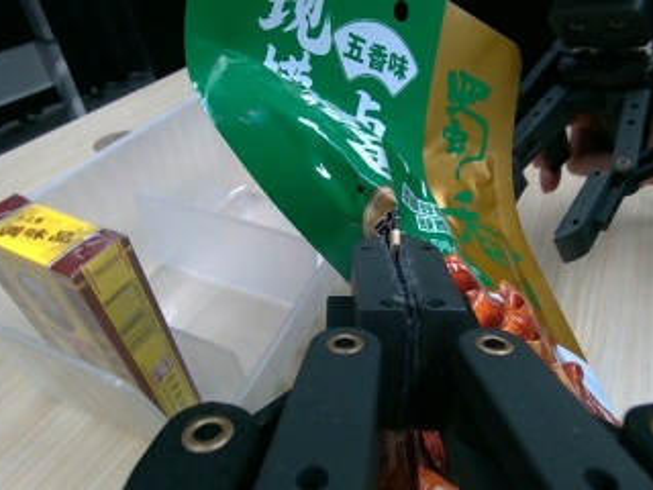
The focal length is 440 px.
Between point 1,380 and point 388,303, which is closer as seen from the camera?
point 388,303

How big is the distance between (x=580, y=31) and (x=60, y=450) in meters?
0.332

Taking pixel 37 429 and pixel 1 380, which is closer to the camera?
pixel 37 429

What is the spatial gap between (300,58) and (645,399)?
25.6 cm

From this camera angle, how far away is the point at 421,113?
14.8 centimetres

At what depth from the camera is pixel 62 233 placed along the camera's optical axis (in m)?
0.161

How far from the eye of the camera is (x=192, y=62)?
0.131m

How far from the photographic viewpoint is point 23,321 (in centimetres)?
23.5

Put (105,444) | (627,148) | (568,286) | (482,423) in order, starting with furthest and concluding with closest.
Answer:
(568,286) → (105,444) → (627,148) → (482,423)

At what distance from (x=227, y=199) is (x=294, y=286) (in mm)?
136

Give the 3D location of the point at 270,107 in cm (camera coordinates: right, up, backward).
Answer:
(-1.5, 3.8, -12.2)

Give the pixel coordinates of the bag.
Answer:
[349,123]

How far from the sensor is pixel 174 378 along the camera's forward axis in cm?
21.0

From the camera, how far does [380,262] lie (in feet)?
0.303

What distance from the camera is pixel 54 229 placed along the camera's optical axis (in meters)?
0.163

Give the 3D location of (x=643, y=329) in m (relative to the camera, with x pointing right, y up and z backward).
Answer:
(0.204, -0.054, -0.270)

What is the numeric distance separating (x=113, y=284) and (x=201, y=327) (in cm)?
12.9

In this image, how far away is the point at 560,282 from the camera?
302 mm
